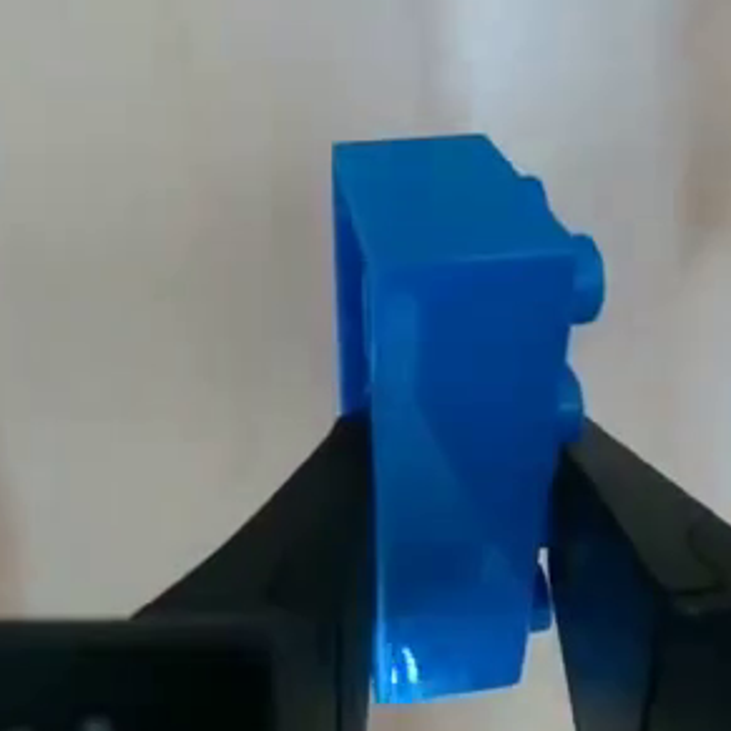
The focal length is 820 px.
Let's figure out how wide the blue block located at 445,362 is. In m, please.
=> 0.022 m
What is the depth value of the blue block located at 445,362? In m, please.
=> 0.080 m
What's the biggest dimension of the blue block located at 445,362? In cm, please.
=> 6.6 cm
